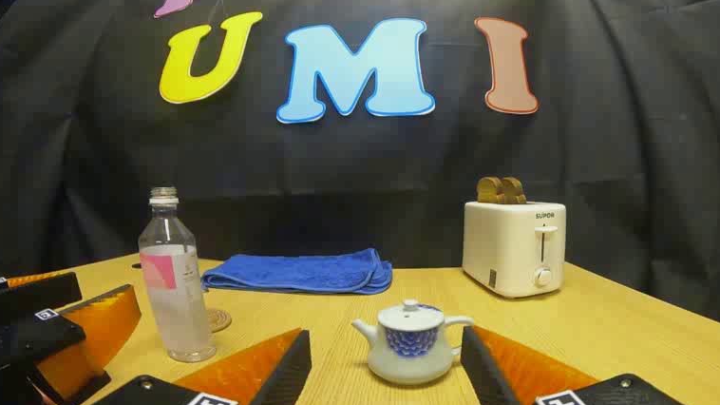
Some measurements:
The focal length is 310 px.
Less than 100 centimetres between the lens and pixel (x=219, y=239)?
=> yes
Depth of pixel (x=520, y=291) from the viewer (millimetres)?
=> 401 millimetres
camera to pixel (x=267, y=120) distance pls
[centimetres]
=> 66.1 centimetres
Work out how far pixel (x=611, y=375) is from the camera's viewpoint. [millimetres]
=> 160 millimetres
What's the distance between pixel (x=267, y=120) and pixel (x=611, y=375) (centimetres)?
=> 77.6 centimetres
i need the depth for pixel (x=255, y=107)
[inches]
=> 26.1 inches
